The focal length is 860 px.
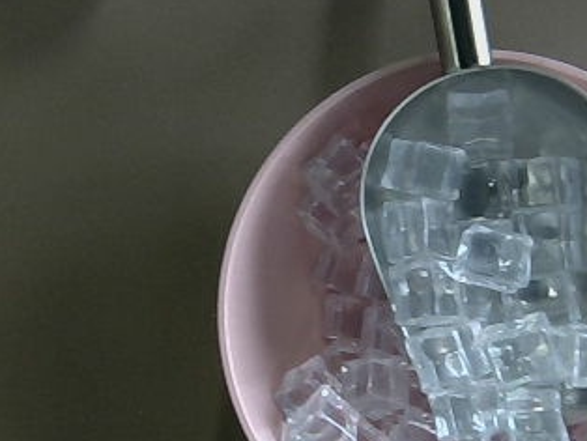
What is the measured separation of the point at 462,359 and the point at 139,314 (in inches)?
6.45

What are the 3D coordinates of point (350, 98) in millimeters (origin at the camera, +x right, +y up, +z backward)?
(22, 46, -329)

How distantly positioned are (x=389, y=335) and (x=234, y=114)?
5.47 inches

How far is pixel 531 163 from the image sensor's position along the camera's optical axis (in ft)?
1.09

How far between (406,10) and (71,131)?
17.5cm

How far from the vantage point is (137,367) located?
407 mm

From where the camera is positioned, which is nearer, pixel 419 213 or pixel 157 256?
pixel 419 213

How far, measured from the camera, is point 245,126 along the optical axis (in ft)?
1.40

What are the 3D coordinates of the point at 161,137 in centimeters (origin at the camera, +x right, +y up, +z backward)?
(-6.4, 4.0, -42.5)

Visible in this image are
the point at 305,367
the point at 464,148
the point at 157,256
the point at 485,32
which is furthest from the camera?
the point at 157,256

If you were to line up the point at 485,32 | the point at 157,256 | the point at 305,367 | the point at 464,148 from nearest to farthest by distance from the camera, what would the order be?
the point at 485,32 → the point at 464,148 → the point at 305,367 → the point at 157,256

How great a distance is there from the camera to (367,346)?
363 millimetres

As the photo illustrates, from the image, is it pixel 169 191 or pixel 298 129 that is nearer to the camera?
pixel 298 129

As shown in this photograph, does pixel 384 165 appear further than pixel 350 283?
No

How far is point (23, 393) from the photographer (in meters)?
0.41

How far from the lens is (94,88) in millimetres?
429

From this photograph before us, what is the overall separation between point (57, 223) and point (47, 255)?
0.02m

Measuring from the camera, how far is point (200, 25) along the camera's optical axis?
43.4 centimetres

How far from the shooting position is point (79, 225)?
0.42m

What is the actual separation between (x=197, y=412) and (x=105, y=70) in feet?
0.56

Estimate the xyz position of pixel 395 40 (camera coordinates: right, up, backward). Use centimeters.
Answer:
(5.1, 8.9, -43.3)

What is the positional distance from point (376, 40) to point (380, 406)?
0.18 metres

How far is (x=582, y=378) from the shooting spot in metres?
0.32
